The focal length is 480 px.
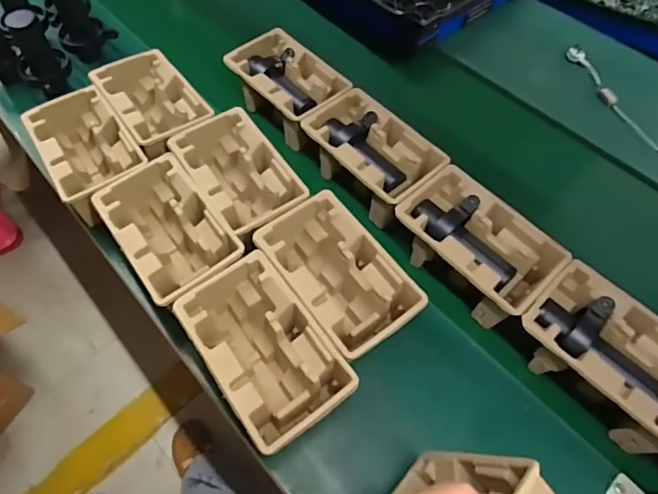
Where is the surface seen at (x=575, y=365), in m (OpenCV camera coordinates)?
(0.308, 0.144, 0.669)

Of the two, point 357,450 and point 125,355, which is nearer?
point 357,450

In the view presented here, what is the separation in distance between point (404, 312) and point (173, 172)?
1.354ft

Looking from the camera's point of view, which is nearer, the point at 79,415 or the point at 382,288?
the point at 382,288

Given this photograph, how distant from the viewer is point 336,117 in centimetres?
86.5

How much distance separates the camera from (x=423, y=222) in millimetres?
748

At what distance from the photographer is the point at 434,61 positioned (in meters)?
1.064

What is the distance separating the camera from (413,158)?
0.833 m

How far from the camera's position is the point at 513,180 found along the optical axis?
1.163 metres

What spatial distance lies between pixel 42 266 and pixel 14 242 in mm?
119

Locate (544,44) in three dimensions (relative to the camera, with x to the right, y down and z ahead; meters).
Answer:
(0.487, -0.472, 1.110)

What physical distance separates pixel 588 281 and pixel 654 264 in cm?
45.5

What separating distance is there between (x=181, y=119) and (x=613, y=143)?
0.852 metres

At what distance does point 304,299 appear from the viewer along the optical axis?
2.164ft

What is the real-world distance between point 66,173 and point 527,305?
72.5cm

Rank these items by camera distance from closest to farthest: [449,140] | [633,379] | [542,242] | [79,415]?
[633,379] → [542,242] → [449,140] → [79,415]

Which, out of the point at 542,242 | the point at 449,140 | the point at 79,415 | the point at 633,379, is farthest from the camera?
the point at 79,415

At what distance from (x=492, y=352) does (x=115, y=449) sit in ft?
3.451

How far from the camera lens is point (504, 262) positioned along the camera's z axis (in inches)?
29.48

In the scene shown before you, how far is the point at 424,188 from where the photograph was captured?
76.7 cm

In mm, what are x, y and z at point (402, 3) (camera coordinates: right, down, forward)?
(174, -591, 1114)

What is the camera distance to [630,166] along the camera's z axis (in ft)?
3.287
